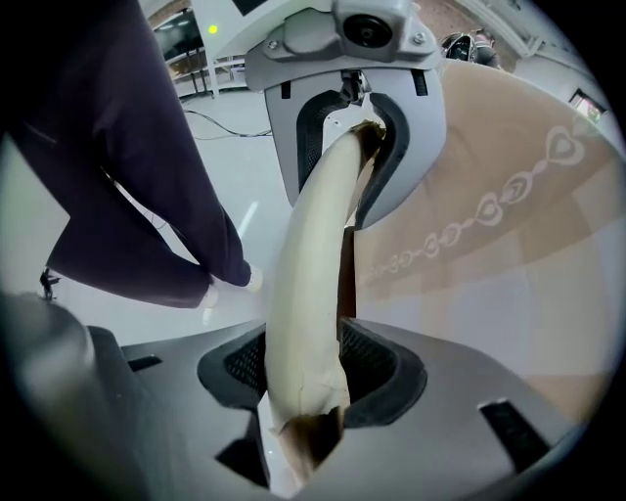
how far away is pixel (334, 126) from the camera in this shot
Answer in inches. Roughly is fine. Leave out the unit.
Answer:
52
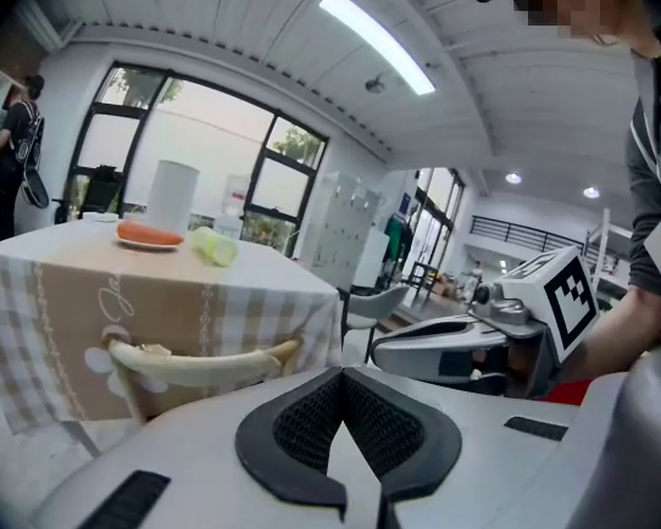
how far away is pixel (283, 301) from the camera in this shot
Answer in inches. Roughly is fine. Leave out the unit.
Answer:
15
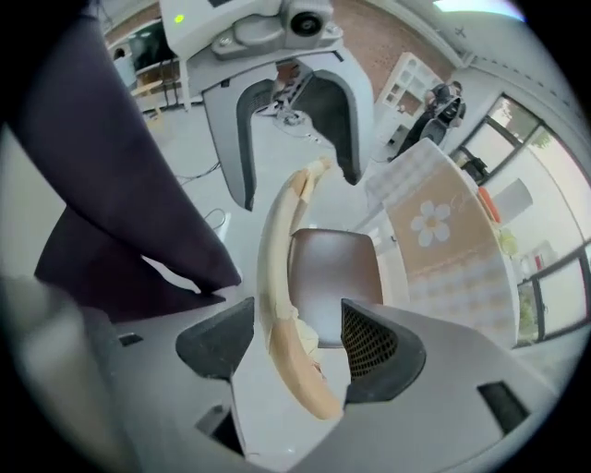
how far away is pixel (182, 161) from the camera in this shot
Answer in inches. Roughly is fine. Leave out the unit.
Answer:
40
